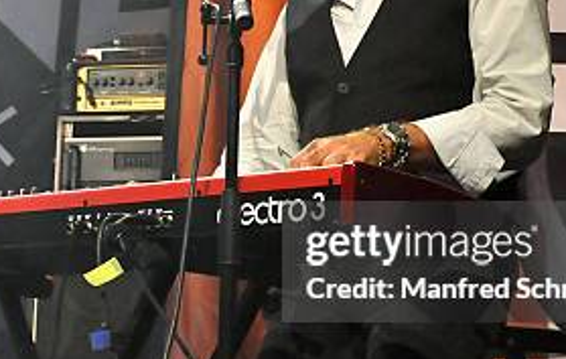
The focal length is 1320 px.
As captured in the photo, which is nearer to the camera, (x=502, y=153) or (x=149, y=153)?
(x=502, y=153)

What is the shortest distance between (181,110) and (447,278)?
1.77 metres

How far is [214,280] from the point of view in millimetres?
3754

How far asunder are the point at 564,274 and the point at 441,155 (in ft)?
4.83

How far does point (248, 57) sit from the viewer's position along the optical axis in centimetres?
377

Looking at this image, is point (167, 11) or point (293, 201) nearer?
point (293, 201)

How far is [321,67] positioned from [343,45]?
60 millimetres

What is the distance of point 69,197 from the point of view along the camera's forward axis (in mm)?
2257

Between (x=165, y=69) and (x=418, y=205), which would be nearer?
(x=418, y=205)

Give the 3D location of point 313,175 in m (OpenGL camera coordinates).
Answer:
(0.05, 0.01, -1.99)

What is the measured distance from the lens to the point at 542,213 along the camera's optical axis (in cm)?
353

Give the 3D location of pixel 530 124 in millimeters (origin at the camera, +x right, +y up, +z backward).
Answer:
(412, 92, -2248)

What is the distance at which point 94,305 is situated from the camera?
3835mm

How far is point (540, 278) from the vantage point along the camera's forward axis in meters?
3.57

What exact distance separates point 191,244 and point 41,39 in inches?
117

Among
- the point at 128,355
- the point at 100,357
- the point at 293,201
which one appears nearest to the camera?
the point at 293,201

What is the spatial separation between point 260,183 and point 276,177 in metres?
0.04

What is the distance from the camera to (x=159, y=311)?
2.44 metres

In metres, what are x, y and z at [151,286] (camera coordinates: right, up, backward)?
(-0.25, -0.21, -2.52)

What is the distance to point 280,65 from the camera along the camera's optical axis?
2.65m

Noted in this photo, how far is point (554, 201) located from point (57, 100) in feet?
5.62

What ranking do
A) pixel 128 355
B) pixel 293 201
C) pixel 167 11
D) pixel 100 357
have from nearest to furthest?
1. pixel 293 201
2. pixel 128 355
3. pixel 100 357
4. pixel 167 11

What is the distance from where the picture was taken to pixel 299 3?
265cm
